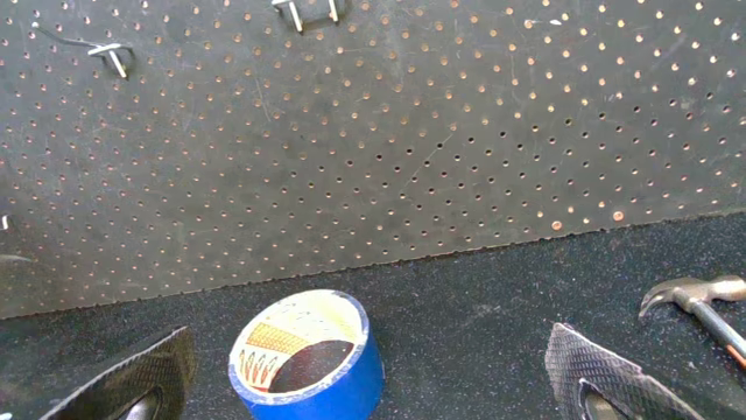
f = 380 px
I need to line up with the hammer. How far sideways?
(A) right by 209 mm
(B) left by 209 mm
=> A
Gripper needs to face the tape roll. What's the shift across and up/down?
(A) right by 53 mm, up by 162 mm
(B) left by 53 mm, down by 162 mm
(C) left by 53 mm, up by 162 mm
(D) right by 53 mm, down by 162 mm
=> B
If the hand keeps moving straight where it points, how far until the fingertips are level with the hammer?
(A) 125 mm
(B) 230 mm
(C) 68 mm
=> A
